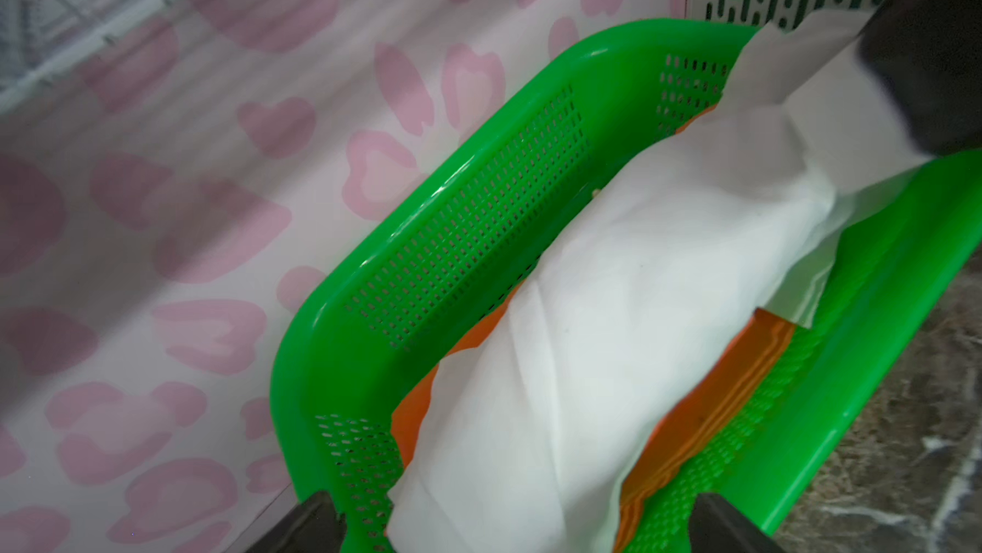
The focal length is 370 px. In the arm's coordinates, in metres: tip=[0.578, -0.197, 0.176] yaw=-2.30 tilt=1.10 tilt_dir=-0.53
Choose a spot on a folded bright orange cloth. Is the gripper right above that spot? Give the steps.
Folded bright orange cloth: at (730, 385)
Spot straight below the gripper: (561, 526)
Offset right in the image ≈ 0.078 m
Offset up in the image ≈ 0.061 m
Image right, in the arm's axes = (cos(yaw), sin(yaw)) = (cos(-2.30), sin(-2.30)) = (-0.666, -0.746)
Image up, in the arm's axes = (-sin(yaw), cos(yaw)) = (0.746, -0.666)
Move = offset right × image right + offset up × image up = 0.078 × (-0.666, -0.746) + 0.061 × (0.746, -0.666) = (-0.006, -0.099) m
New position = tip + move = (0.578, -0.197) + (-0.006, -0.099) = (0.572, -0.296) m
Length of the move = √((-0.006)² + (-0.099)²) = 0.099 m
Lined up (within 0.02 m)? 0.099 ≥ 0.02, so no
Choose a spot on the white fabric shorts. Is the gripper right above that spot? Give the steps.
White fabric shorts: at (626, 317)
Spot straight below the gripper: (561, 526)
Offset right in the image ≈ 0.035 m
Offset up in the image ≈ 0.066 m
Image right, in the arm's axes = (cos(yaw), sin(yaw)) = (cos(-2.30), sin(-2.30)) = (-0.666, -0.746)
Image up, in the arm's axes = (-sin(yaw), cos(yaw)) = (0.746, -0.666)
Move = offset right × image right + offset up × image up = 0.035 × (-0.666, -0.746) + 0.066 × (0.746, -0.666) = (0.026, -0.070) m
New position = tip + move = (0.578, -0.197) + (0.026, -0.070) = (0.604, -0.267) m
Length of the move = √(0.026² + (-0.070)²) = 0.075 m
Lined up (within 0.02 m)? 0.075 ≥ 0.02, so no
